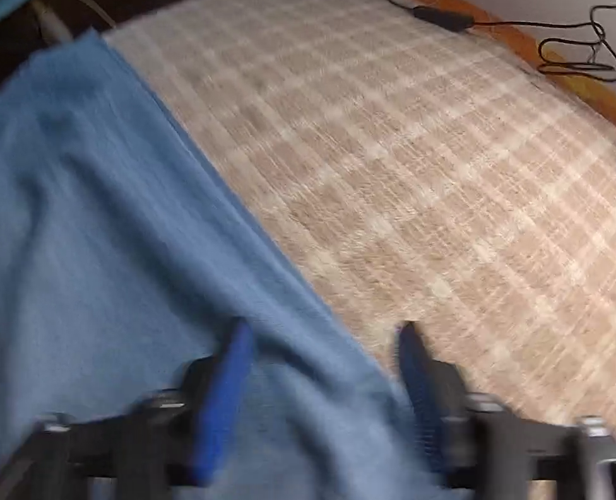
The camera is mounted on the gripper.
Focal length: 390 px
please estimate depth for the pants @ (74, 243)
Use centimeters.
19.5
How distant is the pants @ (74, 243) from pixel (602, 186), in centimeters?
36.4
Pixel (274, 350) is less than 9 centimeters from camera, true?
no
